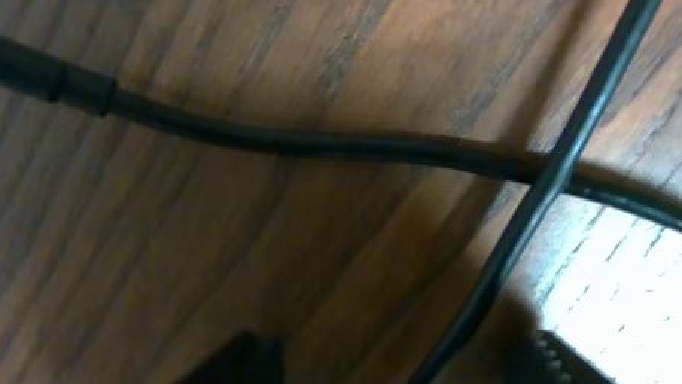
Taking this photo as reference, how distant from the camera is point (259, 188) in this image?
0.10 m

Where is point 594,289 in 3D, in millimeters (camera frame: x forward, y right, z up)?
(89, 49, -19)

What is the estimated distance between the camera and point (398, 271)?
95mm

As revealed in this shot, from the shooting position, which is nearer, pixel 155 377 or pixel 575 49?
pixel 575 49

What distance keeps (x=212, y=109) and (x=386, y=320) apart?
2.10 inches

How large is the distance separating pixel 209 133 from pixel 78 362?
59 millimetres

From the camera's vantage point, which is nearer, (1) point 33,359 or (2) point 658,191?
(2) point 658,191

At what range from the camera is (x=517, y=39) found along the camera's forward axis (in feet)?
0.27

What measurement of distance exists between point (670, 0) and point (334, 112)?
6.3 cm

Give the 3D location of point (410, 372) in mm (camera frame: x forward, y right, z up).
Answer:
(98, 14, -37)

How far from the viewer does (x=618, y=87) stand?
0.268 ft

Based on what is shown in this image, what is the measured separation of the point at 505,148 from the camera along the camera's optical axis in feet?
0.29

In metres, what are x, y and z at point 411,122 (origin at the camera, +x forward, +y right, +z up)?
(0.089, 0.013, 0.013)

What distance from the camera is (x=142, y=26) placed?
0.309 feet

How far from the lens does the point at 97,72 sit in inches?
3.81

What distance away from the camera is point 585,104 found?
0.263 ft

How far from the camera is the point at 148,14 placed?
0.307 feet

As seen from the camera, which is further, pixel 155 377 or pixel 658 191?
pixel 155 377

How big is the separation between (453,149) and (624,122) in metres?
0.03

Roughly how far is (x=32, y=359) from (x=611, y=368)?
121mm
